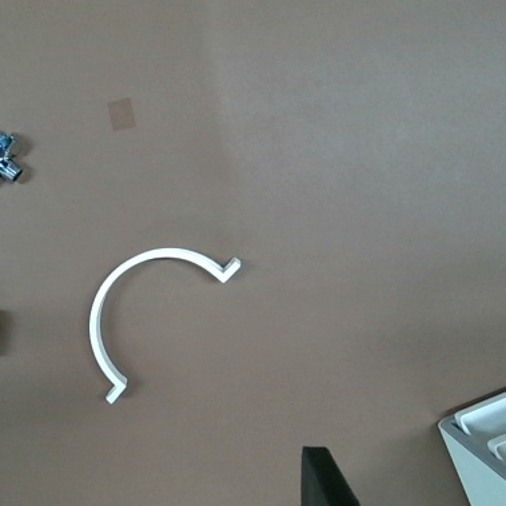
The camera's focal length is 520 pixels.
To point right at the white C-shaped clip at 163,253, the image-frame shift for the gripper is up.
The white C-shaped clip at 163,253 lies ahead of the gripper tips, along the gripper axis, by 376 mm.
